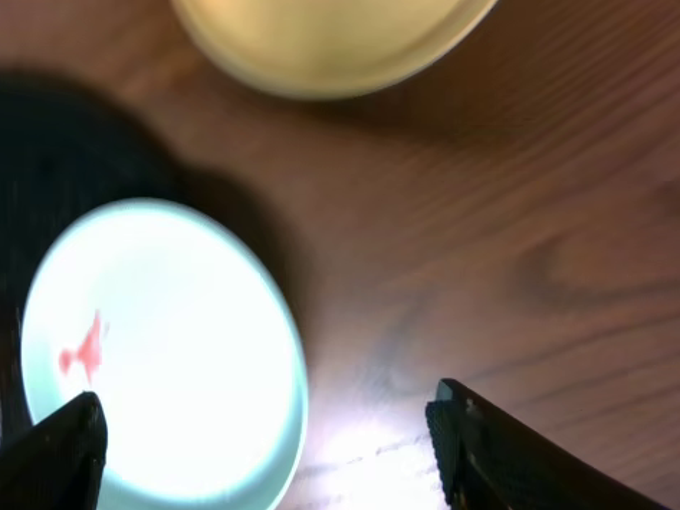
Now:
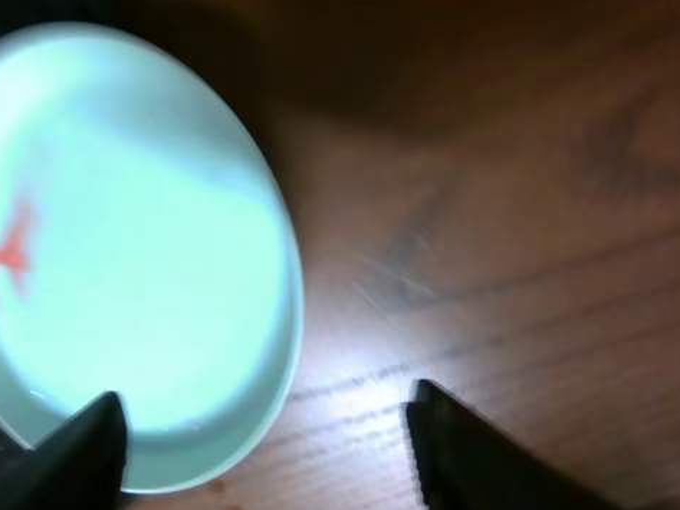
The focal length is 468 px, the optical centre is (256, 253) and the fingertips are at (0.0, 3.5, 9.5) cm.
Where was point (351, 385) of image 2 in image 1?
[353, 462]
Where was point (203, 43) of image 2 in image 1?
[232, 207]
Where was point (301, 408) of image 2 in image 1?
[313, 481]
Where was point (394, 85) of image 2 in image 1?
[375, 231]
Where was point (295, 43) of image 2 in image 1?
[300, 206]
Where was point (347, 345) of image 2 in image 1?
[348, 428]
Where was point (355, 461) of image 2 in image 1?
out of view
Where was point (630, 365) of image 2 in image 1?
[576, 444]
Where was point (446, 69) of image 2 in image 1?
[413, 218]
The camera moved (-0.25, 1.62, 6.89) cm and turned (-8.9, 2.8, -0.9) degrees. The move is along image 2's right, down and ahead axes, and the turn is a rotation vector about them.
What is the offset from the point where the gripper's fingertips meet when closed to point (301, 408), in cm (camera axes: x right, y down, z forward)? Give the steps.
Same point in image 1: (313, 481)
Lens distortion: small, but there's too little parallax to triangulate reliably
Estimated depth ≈ 22.2 cm
Right of the camera = (x − centre x) × depth ÷ focal length = (301 − 256) × 22.2 ÷ 468 = 2.1 cm
Down from the camera = (y − centre y) × depth ÷ focal length = (408 − 253) × 22.2 ÷ 468 = 7.4 cm
From the fingertips = (right, down, depth) − fingertips = (2.1, 7.4, 22.2) − (0.0, 3.5, 9.5) = (2.1, 3.9, 12.7) cm
Is that point where the fingertips would close? no
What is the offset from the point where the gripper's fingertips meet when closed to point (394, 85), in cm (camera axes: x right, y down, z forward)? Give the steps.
Same point in image 1: (375, 231)
Lens distortion: small
Without the rotation = (375, 231) rotated by (8.9, -2.8, 0.9) degrees = (354, 159)
Disparity in y = 159 − 85 = 74 px
Pixels from centre = 159 − 253 = -94 px
Depth = (focal length × move down − pixels from centre × move ahead) ÷ disparity = (468 × 1.62 − (-94) × 6.89) ÷ 74 = (758.16 − (-647.66)) ÷ 74 = 1405.82 ÷ 74 = 19.0 cm
Right of the camera = (x − centre x) × depth ÷ focal length = (394 − 256) × 19.0 ÷ 468 = 5.6 cm
Down from the camera = (y − centre y) × depth ÷ focal length = (85 − 253) × 19.0 ÷ 468 = -6.8 cm
From the fingertips = (right, down, depth) − fingertips = (5.6, -6.8, 19.0) − (0.0, 3.5, 9.5) = (5.6, -10.3, 9.5) cm
Is that point where the fingertips would close? no
